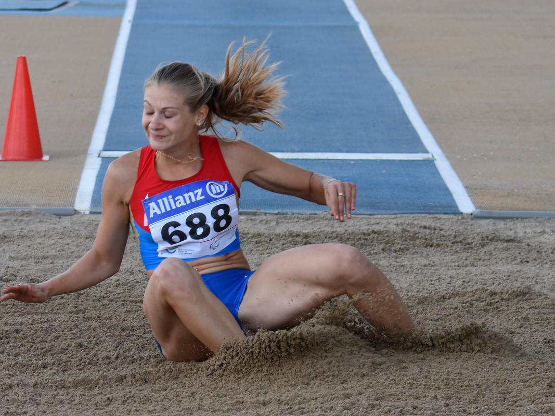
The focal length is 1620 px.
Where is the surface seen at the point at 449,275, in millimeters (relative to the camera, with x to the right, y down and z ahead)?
(948, 374, 8918)

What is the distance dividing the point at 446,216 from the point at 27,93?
3867 mm

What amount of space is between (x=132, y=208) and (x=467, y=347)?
1521 millimetres

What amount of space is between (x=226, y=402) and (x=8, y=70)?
1179cm

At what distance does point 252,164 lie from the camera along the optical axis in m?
6.99

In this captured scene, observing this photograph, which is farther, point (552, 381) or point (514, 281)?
point (514, 281)

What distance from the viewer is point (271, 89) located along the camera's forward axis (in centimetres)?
716

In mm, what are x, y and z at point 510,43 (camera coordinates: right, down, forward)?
(2906, -2046, 20200)

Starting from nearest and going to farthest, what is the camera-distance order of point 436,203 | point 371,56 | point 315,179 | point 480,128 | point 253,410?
point 253,410
point 315,179
point 436,203
point 480,128
point 371,56

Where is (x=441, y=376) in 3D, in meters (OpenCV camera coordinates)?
(0.64, 0.65, 6.27)

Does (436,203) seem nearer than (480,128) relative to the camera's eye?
Yes

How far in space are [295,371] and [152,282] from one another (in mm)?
676

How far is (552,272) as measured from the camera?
29.9 ft

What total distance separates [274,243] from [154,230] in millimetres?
3344

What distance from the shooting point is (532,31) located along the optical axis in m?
21.4

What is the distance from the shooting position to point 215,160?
6862mm

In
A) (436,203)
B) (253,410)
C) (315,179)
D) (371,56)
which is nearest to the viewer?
(253,410)

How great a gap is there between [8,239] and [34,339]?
102 inches

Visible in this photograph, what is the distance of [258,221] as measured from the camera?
10679 mm

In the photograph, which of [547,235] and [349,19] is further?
[349,19]

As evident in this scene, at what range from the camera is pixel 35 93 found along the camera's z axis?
51.9ft

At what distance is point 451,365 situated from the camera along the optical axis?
647 centimetres

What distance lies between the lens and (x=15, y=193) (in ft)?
37.4
